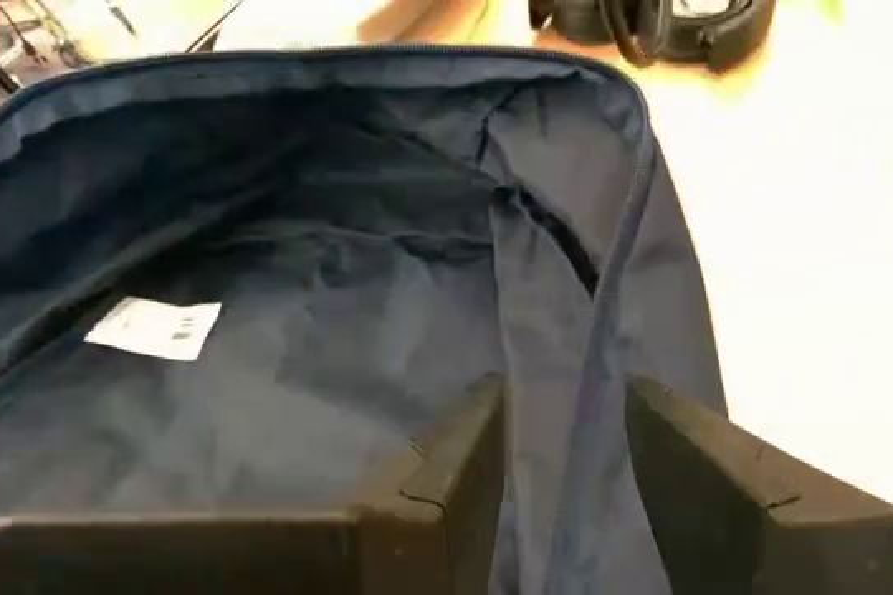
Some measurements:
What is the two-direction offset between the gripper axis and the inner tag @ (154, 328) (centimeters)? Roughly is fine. Move the gripper 19cm to the left and 5cm down.
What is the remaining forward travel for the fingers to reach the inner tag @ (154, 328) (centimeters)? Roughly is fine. The inner tag @ (154, 328) is 15cm ahead.
